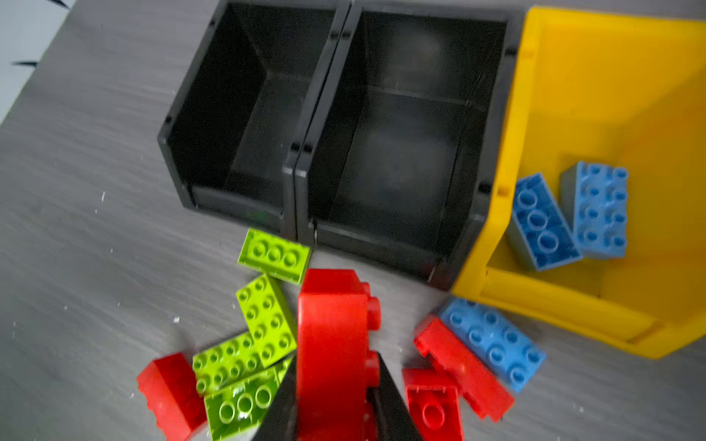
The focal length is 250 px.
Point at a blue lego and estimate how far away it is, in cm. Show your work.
Pixel: (594, 184)
Edge pixels: (592, 258), (594, 163)
Span in pixels = √((594 − 592)² + (258 − 163)²) = 95 px
Physical span ≈ 6.6 cm
Depth = focal length × physical span / span in pixels = 250 × 6.6 / 95 = 17.4 cm
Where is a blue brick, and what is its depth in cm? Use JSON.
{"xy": [498, 343], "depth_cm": 17.3}
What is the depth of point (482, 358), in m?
0.172
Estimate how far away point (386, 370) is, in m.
0.081
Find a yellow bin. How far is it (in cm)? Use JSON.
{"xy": [609, 95], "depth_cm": 18.8}
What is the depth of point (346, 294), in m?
0.072
